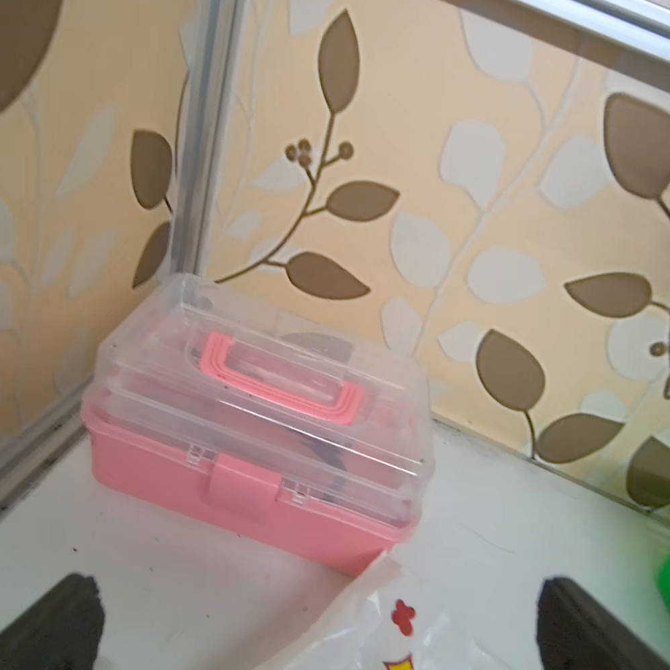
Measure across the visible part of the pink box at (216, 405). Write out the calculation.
Real size ≈ 24.8 cm
Edge pixels: (97, 362), (426, 482)
Size in pixels = √((426 − 97)² + (482 − 362)²) = 350 px
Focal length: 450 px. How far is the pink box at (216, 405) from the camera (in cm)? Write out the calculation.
Distance from the camera = focal length × real size / size in pixels = 450 × 24.8 / 350 = 31.9 cm
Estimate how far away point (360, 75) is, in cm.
44.8
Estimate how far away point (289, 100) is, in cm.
47.3
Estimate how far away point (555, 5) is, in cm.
37.4
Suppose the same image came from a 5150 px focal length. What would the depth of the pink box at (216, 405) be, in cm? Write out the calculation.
Distance from the camera = focal length × real size / size in pixels = 5150 × 24.8 / 350 = 364.9 cm
